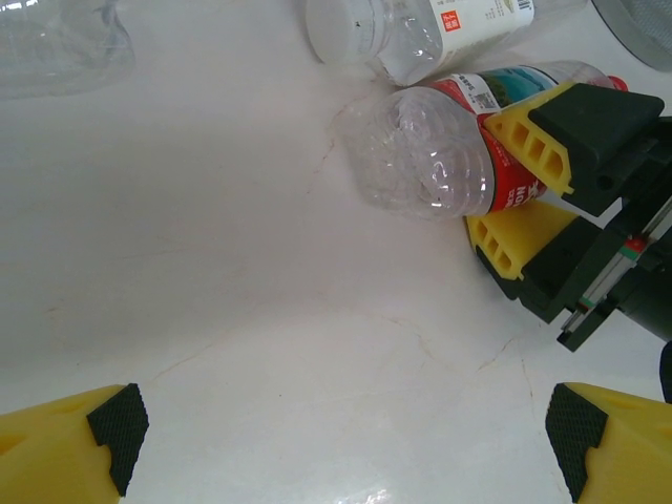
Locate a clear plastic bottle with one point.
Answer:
(436, 163)

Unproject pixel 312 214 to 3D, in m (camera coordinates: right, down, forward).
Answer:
(-0.012, -0.018, 0.203)

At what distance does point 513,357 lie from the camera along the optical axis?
0.246m

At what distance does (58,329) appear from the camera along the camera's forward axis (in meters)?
0.149

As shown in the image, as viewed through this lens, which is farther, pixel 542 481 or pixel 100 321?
pixel 542 481

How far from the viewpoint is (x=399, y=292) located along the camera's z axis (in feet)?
0.714

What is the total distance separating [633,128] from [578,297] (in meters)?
0.073

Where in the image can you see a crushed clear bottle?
[63, 42]

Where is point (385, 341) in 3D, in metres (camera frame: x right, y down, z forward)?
(0.025, 0.046, 0.209)

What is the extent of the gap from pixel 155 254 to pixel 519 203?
0.176m

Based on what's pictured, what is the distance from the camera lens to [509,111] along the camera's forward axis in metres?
0.186

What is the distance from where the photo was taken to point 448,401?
219mm

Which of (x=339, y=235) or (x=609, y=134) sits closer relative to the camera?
(x=609, y=134)

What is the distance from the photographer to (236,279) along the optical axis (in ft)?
0.594

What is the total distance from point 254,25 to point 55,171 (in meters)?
0.118

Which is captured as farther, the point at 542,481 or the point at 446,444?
the point at 542,481

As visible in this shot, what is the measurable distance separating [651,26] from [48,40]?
1.486ft

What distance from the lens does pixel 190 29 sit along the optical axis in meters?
0.192

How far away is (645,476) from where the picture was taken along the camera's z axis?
0.215 ft
